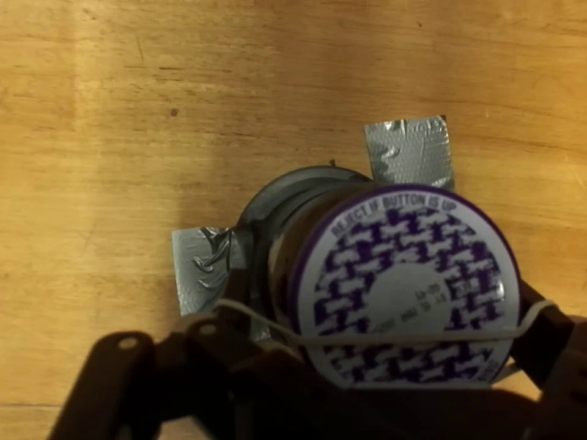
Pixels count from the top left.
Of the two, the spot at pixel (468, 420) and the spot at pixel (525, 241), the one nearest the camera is the spot at pixel (468, 420).
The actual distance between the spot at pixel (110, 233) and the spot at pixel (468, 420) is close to two hundred nine millimetres.
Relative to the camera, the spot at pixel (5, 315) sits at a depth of two hundred thirty-nine millimetres.
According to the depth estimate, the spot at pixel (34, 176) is two hundred forty millimetres from the camera.
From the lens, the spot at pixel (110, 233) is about two hundred forty-four millimetres away.
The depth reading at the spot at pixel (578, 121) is two hundred seventy-four millimetres.
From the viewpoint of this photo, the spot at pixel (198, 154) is two hundred forty-nine millimetres away.
